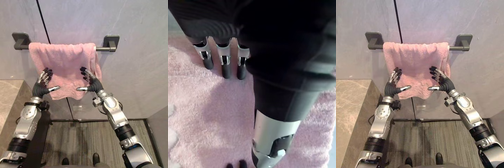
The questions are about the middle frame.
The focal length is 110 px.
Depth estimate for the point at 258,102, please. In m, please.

0.068 m.

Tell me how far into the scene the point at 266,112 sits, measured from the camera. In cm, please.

6.4 cm.

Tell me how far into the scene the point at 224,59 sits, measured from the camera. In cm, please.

16.3 cm.

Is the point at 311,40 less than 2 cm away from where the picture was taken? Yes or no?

No.

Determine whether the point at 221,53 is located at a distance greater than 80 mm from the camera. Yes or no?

Yes.

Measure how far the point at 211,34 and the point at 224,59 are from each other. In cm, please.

7.2 cm.

